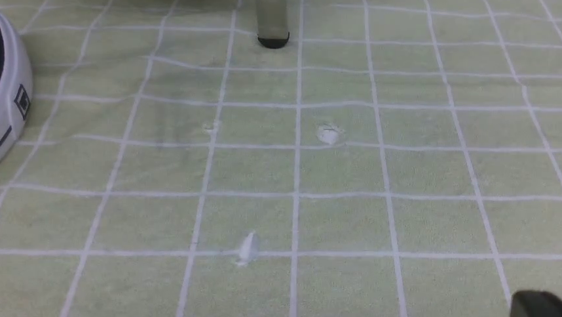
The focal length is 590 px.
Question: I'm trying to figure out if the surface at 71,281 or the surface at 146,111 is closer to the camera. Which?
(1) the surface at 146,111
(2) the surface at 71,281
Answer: (2) the surface at 71,281

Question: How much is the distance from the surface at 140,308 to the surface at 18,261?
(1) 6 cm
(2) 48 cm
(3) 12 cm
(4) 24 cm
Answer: (1) 6 cm

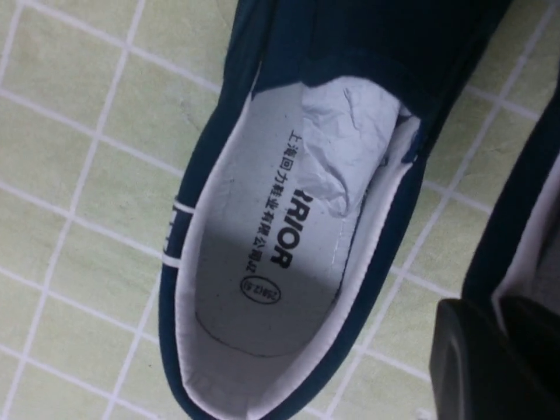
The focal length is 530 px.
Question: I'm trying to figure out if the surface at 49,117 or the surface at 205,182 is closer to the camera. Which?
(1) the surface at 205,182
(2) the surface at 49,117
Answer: (1) the surface at 205,182

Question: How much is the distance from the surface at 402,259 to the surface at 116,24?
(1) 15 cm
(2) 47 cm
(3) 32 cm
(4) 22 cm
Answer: (1) 15 cm

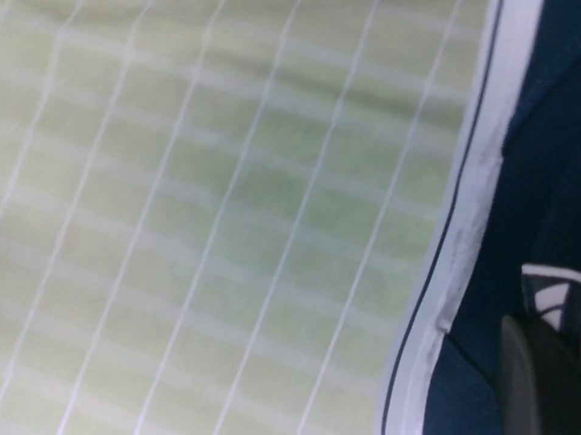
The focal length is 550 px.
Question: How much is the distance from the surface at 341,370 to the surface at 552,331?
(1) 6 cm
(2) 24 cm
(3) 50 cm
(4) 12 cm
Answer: (2) 24 cm

